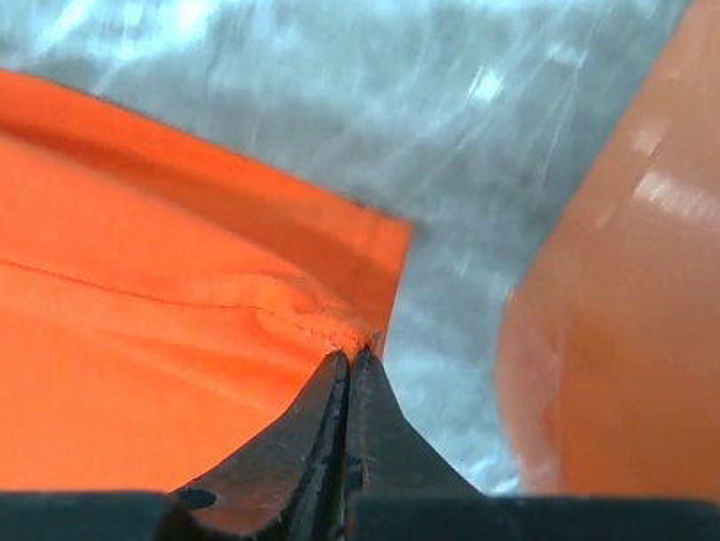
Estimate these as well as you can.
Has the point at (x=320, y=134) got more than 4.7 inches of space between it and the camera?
yes
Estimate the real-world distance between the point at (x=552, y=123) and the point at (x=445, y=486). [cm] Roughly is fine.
The point at (x=445, y=486) lies at a distance from the point at (x=552, y=123) of about 19 centimeters.
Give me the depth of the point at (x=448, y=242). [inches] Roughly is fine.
The point at (x=448, y=242) lies at roughly 10 inches from the camera.
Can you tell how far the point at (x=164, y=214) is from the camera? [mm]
The point at (x=164, y=214) lies at roughly 236 millimeters from the camera.
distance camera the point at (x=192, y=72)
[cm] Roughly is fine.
Along the camera's viewing axis, the point at (x=192, y=72) is 23 centimeters out.
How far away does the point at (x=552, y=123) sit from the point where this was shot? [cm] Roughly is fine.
The distance between the lens and the point at (x=552, y=123) is 24 centimeters.
